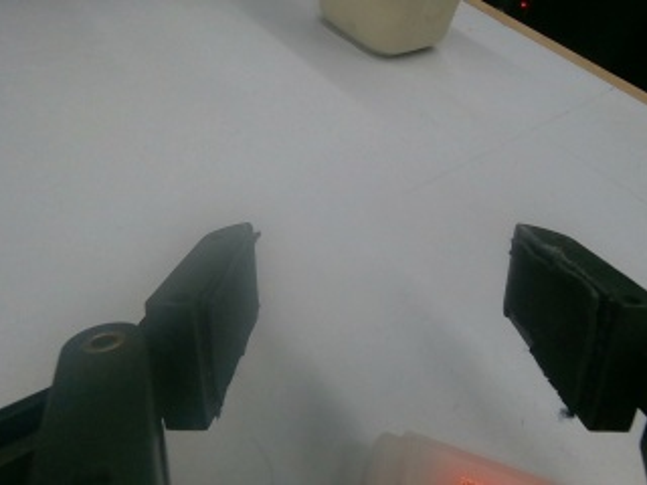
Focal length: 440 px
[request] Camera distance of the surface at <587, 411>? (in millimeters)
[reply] 73 mm
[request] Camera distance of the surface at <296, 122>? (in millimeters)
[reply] 233 mm
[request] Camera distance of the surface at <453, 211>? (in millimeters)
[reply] 208 mm
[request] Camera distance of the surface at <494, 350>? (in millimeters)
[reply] 159 mm
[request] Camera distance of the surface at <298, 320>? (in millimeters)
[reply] 153 mm
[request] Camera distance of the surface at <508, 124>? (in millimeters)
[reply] 279 mm
